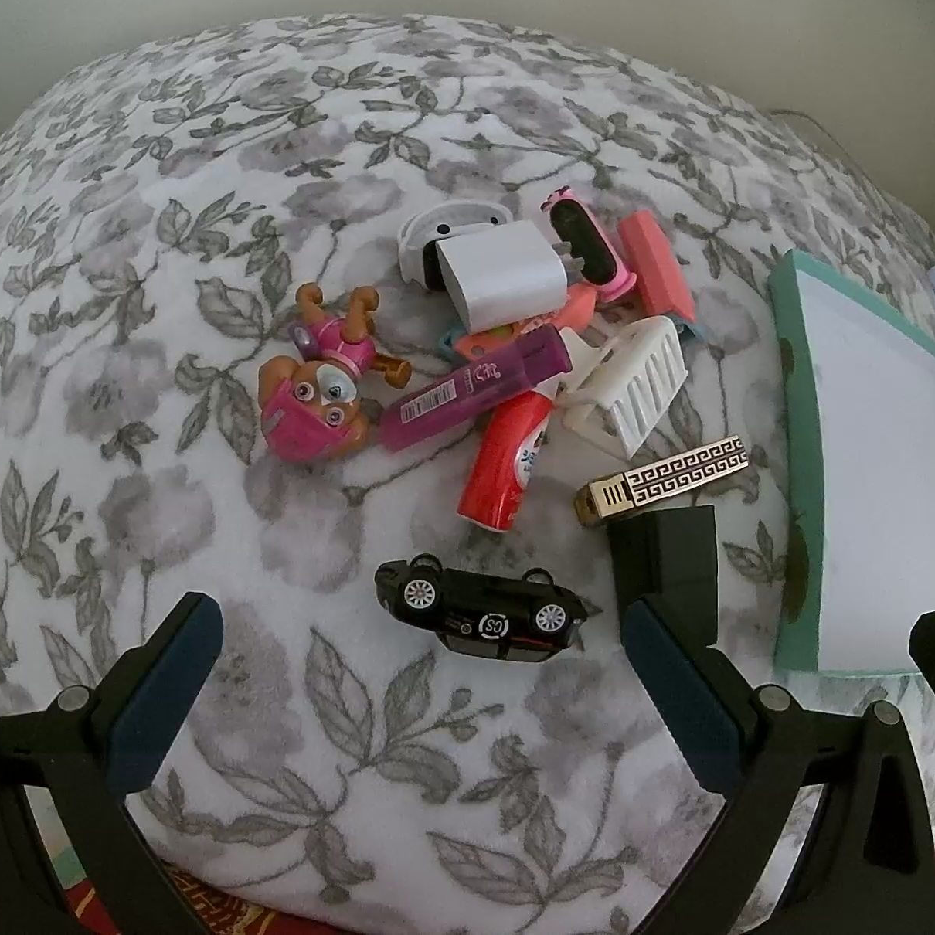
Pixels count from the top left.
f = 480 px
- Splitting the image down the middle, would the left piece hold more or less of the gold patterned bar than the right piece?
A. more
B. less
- B. less
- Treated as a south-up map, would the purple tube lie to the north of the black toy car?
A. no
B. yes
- A. no
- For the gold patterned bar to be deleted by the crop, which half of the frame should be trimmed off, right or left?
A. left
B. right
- B. right
